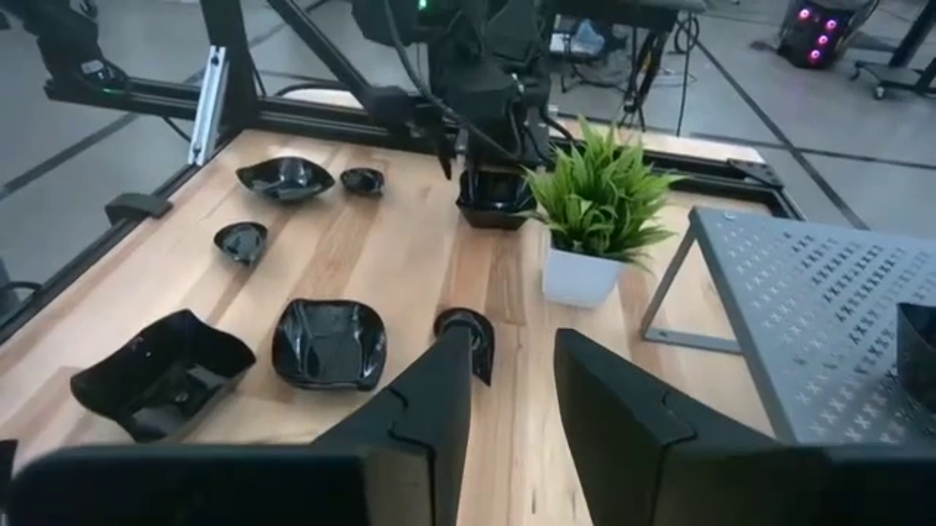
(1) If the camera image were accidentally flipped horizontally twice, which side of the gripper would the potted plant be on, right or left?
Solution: right
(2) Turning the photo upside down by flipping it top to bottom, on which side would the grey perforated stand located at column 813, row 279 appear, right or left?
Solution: right
